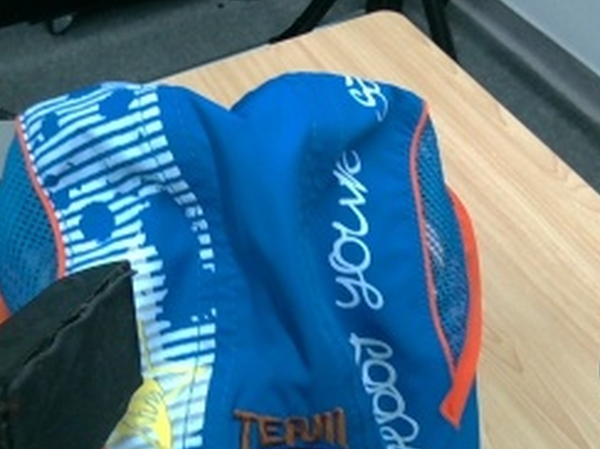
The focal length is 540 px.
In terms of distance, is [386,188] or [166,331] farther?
[386,188]

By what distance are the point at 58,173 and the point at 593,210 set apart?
467mm

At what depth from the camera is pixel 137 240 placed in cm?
15.0

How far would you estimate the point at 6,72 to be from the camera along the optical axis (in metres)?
1.47

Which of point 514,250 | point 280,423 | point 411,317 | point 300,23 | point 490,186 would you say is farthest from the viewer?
point 300,23

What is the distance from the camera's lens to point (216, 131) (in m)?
0.15

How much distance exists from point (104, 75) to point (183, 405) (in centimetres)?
150.1

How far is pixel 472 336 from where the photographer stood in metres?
0.19

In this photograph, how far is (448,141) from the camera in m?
0.52

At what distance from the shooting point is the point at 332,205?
0.16 meters

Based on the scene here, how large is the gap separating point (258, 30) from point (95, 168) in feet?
5.25

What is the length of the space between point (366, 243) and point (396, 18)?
0.55m

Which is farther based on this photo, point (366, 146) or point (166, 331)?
point (366, 146)

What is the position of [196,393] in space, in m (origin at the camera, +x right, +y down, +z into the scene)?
(-0.028, 0.046, 0.145)

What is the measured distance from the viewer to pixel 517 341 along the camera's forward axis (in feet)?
1.30

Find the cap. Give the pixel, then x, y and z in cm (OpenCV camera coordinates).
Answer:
(297, 312), at (0.0, 2.4, 14.5)

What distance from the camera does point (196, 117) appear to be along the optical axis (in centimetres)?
14.7

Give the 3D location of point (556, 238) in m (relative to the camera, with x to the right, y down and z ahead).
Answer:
(0.225, 0.012, 0.457)
